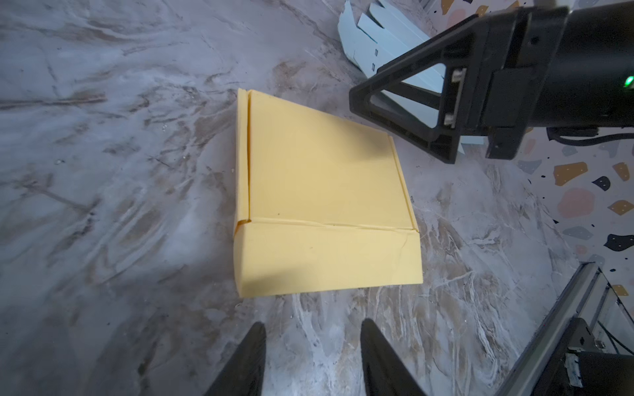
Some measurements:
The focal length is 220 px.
depth to point (125, 220)	5.6 in
measured depth of point (307, 312)	6.8 in
point (421, 314) vs point (191, 208) closest	Point (191, 208)
distance between point (307, 312) and point (266, 172)	4.1 in
point (489, 290) to point (125, 220) straight line	15.0 in
depth of point (358, 104)	6.3 in
point (266, 172) or point (489, 290) in front	Point (266, 172)
